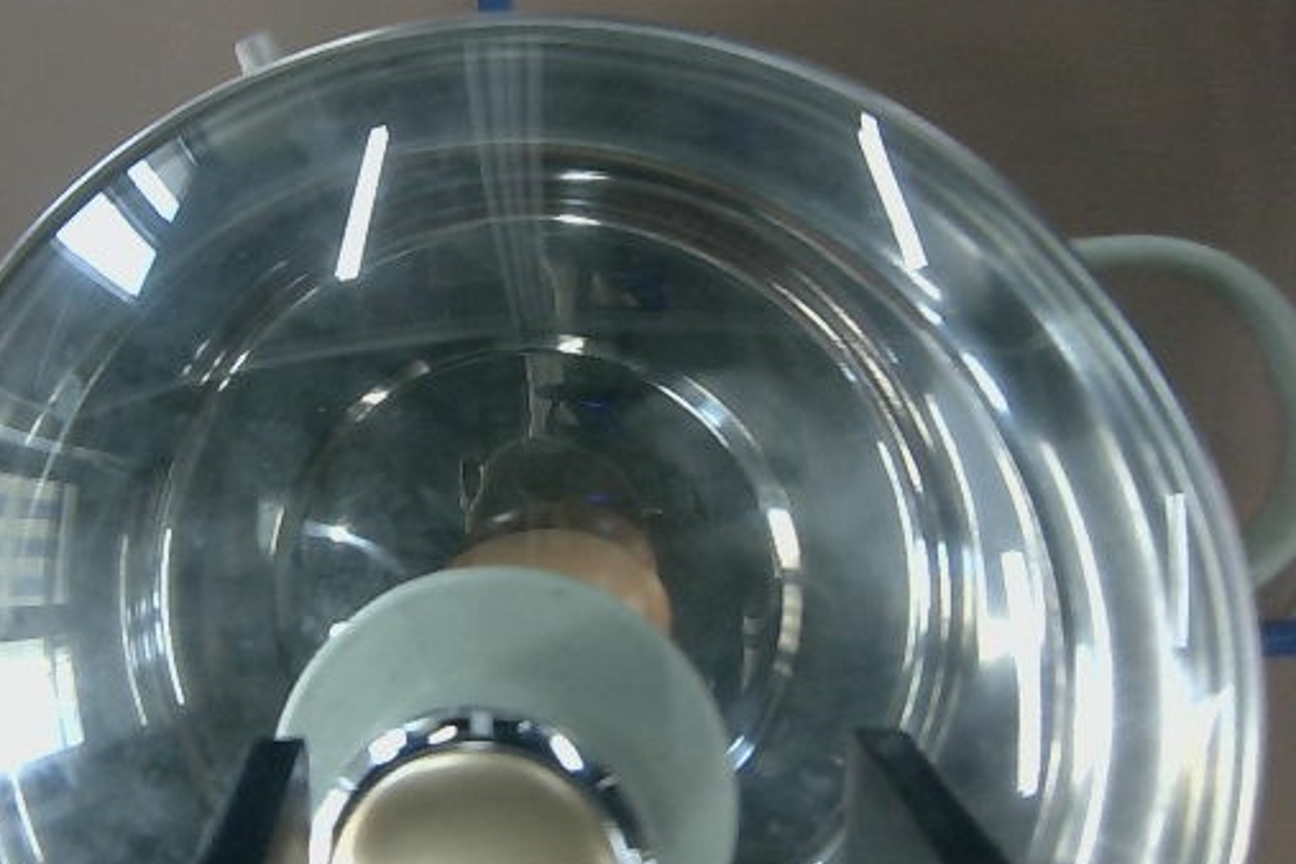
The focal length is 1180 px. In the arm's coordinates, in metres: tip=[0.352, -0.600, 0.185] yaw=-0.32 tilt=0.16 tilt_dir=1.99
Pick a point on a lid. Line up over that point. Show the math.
Lid: pixel (236, 394)
Where the gripper would land: (573, 786)
Error right in the picture ~ -0.082 m
Error up in the picture ~ 0.052 m
Picture right, in the arm's axes = (cos(yaw), sin(yaw)) = (cos(-0.32), sin(-0.32)) = (0.949, -0.315)
Picture up, in the arm's axes = (-sin(yaw), cos(yaw)) = (0.315, 0.949)
Move = error right * picture right + error up * picture up = -0.082 * (0.949, -0.315) + 0.052 * (0.315, 0.949) = (-0.061, 0.075) m
New position = tip + move = (0.352, -0.600) + (-0.061, 0.075) = (0.291, -0.525) m
Distance to move = sqrt((-0.061)**2 + 0.075**2) = 0.097 m
Already lined up (within 0.02 m)? 0.097 >= 0.02, so no
